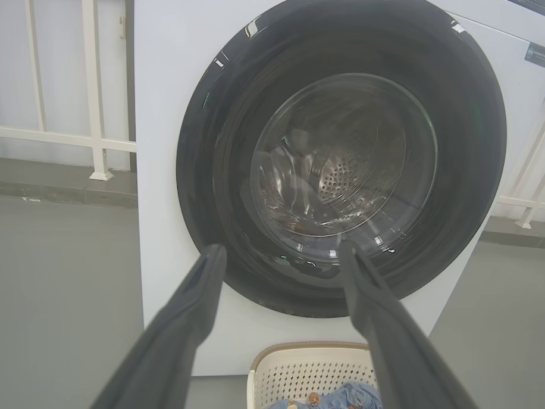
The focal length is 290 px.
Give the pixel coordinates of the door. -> <463, 169>
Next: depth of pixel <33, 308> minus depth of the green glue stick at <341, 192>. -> no green glue stick in this image
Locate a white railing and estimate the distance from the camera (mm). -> <29, 133>, 1078 mm
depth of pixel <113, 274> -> 835 mm
